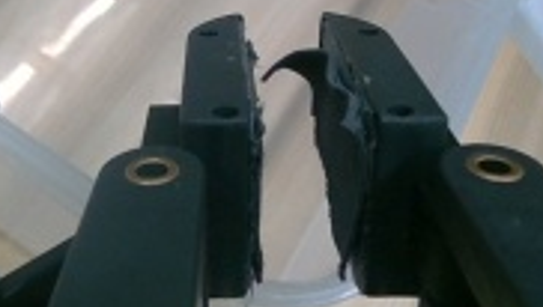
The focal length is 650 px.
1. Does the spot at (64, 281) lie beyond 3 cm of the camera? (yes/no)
yes
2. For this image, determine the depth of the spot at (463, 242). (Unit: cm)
About 7.2 cm.
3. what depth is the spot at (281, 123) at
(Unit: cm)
The depth is 25.5 cm.
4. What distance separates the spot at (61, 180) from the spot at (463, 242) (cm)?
It's about 7.8 cm.
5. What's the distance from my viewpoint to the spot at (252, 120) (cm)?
8.8 cm or so.
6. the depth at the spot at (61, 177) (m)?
0.121 m or so.
